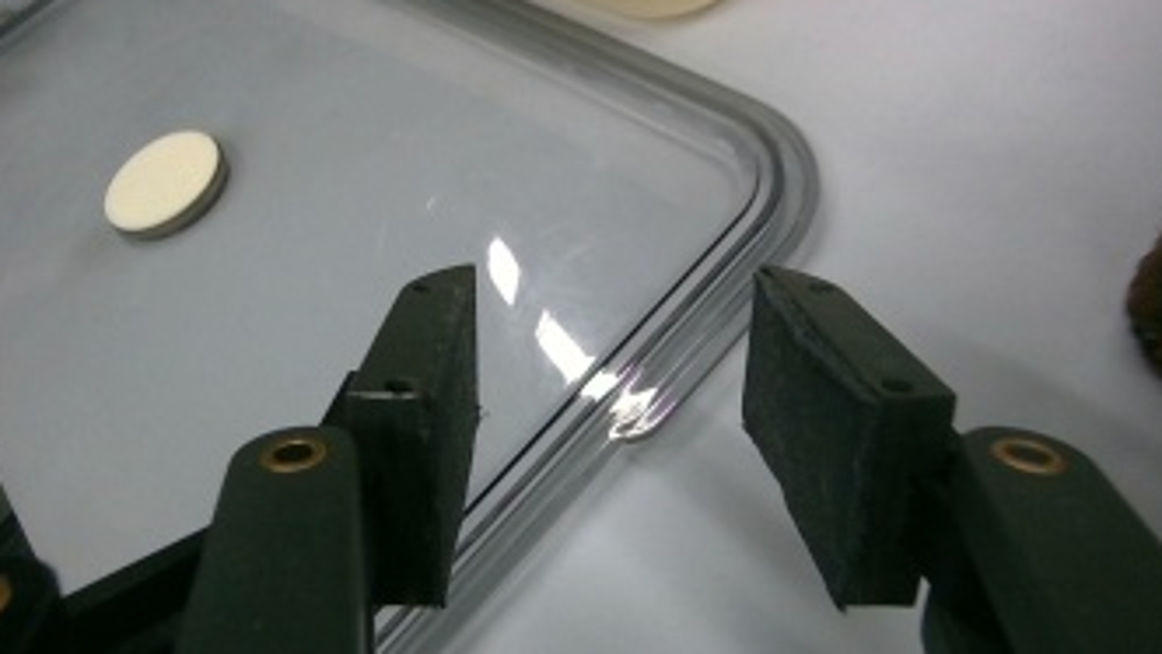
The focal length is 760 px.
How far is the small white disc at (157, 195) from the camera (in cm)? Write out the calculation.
Actual span ≈ 3.4 cm
Endpoints: (123, 230), (212, 141)
Span in pixels = √((212 − 123)² + (230 − 141)²) = 126 px
Distance = focal length × actual span ÷ span in pixels = 760 × 3.4 ÷ 126 = 20.5 cm
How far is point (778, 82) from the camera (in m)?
0.177
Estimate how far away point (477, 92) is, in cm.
20.1
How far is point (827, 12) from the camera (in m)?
0.186
